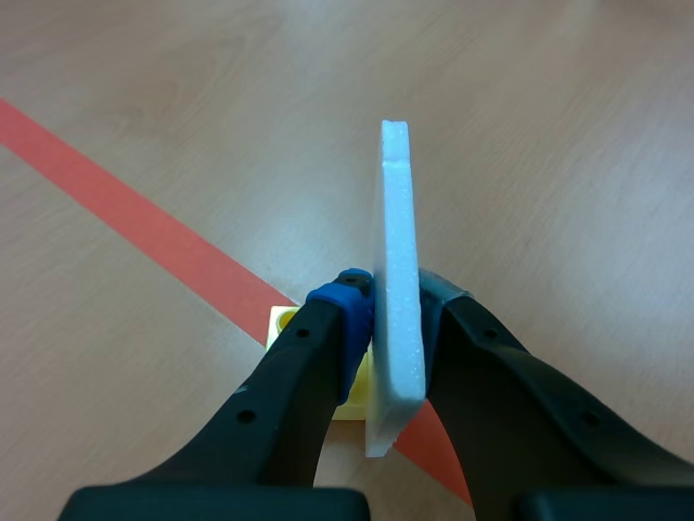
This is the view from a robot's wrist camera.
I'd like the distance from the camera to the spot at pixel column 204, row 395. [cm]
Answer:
Looks like 14.8 cm.
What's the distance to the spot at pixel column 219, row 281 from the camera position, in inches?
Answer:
6.7 in from the camera.
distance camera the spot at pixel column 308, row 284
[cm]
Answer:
Around 16.7 cm.
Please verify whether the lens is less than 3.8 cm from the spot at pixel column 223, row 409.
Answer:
no
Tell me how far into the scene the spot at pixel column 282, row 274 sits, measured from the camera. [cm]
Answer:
I'd estimate 17.0 cm.
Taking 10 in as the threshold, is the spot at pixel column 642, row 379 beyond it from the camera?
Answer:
no
